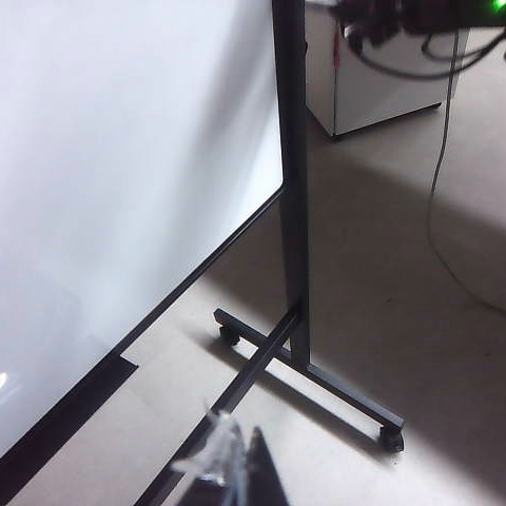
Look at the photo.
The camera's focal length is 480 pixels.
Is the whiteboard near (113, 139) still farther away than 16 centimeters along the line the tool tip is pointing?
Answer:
yes
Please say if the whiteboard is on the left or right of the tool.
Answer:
left
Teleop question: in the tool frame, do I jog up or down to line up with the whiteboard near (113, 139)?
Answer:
down
